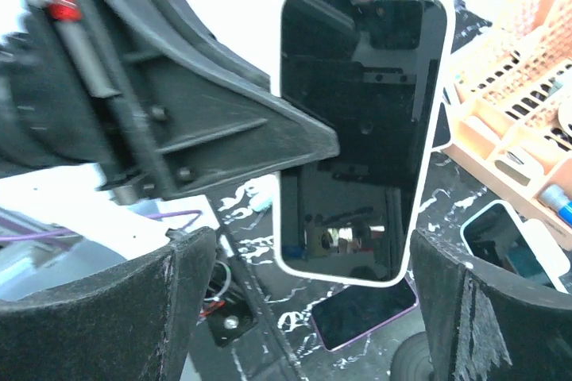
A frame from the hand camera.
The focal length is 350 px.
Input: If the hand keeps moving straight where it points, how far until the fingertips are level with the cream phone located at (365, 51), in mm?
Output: 58 millimeters from the fingertips.
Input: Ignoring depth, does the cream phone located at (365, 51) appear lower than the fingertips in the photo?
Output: No.
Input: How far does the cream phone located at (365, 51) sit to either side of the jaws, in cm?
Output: About 2.4 centimeters to the right.
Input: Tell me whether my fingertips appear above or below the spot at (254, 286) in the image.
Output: The fingertips appear above the spot at (254, 286) in the image.
